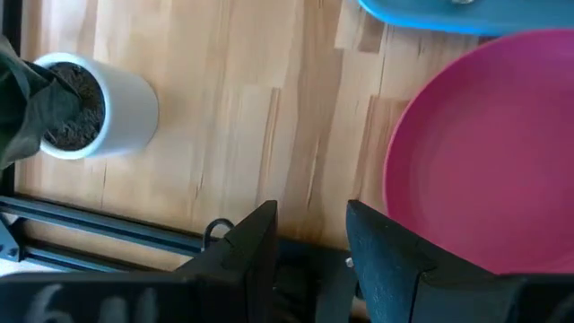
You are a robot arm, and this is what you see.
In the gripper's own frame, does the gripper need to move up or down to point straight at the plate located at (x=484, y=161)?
Down.
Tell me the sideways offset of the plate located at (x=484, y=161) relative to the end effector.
Right: 177 mm.
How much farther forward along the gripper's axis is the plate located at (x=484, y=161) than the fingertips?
165 mm.
